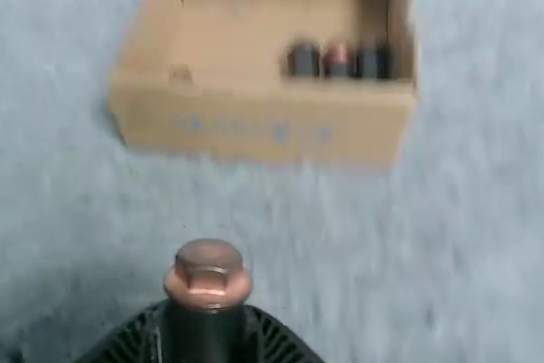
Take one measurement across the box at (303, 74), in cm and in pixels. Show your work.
Actual span ≈ 15.3 cm
Edges: (113, 74), (417, 74)
Span in pixels = 417 − 113 = 304 px
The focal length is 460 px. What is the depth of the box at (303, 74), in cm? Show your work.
Depth = focal length × actual span ÷ span in pixels = 460 × 15.3 ÷ 304 = 23.2 cm
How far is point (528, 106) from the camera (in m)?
0.26
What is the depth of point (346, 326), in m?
0.21
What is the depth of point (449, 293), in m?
0.21
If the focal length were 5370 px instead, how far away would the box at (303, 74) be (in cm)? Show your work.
Depth = focal length × actual span ÷ span in pixels = 5370 × 15.3 ÷ 304 = 270.3 cm
